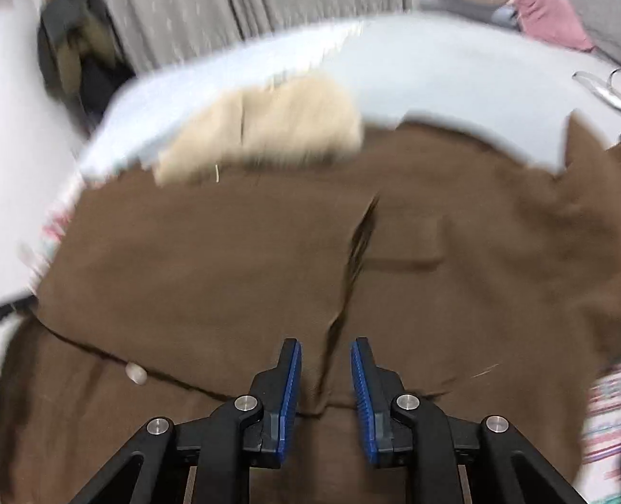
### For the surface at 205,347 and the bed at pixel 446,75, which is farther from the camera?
The bed at pixel 446,75.

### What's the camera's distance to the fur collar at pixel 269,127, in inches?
11.4 in.

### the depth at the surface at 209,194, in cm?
25.4 cm.

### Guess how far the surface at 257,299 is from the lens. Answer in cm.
18.6 cm.

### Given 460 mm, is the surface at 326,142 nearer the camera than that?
Yes.

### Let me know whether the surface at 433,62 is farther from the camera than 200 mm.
Yes.

